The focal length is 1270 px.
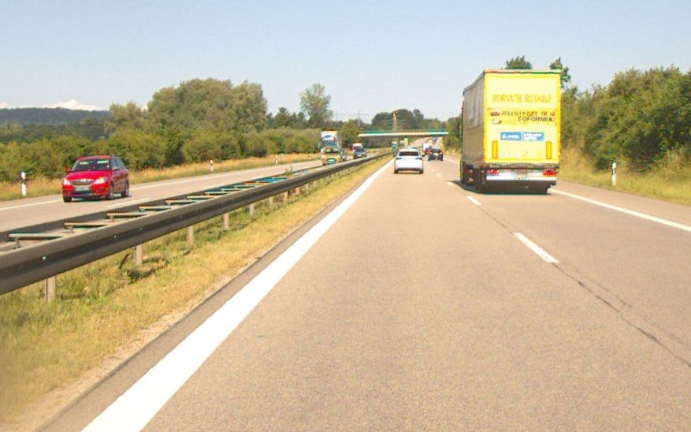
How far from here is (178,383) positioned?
27.2 ft

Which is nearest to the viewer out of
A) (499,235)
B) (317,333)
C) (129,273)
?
(317,333)

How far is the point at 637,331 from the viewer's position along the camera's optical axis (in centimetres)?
1073

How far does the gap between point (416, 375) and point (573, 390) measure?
1113 mm

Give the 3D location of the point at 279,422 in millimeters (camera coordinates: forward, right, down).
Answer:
(7142, -361, 1086)

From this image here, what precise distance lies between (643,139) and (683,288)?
51.7 metres

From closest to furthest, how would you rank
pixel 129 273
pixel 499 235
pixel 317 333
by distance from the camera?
pixel 317 333 → pixel 129 273 → pixel 499 235

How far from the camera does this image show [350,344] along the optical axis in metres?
9.89

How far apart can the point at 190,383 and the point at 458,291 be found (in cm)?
579

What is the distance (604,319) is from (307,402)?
4549 mm

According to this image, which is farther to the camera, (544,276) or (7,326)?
(544,276)

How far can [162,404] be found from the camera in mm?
7676

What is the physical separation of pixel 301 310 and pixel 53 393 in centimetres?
413

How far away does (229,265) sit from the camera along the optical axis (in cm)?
1630

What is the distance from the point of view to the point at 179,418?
7.29 meters

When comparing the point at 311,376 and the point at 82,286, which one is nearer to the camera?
the point at 311,376

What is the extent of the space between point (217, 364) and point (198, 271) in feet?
20.6

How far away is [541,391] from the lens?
804 cm

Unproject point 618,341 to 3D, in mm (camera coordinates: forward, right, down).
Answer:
(10038, 2163, 954)

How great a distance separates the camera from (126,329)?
10.7 m

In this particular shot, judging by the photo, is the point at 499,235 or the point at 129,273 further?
the point at 499,235

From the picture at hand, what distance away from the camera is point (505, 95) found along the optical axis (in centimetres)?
4129

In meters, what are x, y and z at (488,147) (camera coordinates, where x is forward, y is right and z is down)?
(41.09, 4.62, -2.10)
